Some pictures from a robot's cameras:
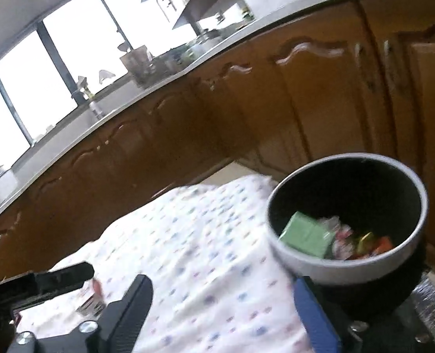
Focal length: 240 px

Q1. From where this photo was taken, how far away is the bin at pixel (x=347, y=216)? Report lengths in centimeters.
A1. 34.5 cm.

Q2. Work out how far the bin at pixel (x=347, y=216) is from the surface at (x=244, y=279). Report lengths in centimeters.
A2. 20.9 cm.

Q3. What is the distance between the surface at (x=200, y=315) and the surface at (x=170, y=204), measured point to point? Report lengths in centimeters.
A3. 44.7 cm.

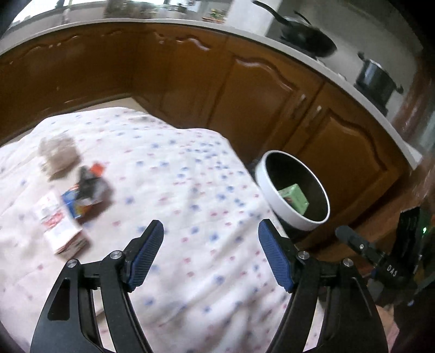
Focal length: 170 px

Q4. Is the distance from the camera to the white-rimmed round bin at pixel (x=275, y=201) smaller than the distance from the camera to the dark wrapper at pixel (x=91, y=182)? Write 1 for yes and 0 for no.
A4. 0

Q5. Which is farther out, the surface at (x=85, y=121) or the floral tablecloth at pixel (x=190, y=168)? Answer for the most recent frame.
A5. The surface at (x=85, y=121).

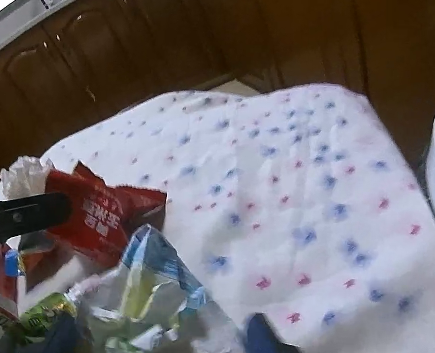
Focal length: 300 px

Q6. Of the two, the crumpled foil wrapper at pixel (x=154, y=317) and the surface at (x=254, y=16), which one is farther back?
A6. The surface at (x=254, y=16).

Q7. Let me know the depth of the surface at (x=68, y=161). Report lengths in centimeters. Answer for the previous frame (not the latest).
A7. 20.2 cm.

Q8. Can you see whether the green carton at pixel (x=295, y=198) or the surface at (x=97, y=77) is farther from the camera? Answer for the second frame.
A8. The surface at (x=97, y=77).

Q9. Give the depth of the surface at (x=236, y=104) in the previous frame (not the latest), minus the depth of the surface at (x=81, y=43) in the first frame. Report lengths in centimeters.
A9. -113.0 cm.

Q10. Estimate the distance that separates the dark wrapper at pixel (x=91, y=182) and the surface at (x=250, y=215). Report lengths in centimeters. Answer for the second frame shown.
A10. 23.7 cm.

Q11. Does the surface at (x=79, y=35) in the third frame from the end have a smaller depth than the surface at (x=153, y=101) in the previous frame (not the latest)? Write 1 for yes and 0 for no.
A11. 0

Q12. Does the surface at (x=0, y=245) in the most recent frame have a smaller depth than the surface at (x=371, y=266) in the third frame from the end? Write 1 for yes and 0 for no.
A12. 0

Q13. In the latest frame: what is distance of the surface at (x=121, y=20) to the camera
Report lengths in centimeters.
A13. 124.4 cm.

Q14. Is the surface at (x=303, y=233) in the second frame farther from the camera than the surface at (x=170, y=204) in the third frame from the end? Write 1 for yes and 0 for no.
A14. 0

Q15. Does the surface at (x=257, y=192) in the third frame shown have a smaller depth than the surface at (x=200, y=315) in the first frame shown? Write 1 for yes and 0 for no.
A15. 1

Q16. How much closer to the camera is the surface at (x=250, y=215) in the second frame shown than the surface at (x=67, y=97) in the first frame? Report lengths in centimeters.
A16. 166.0 cm.

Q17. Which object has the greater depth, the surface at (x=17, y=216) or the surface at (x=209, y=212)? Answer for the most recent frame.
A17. The surface at (x=209, y=212).

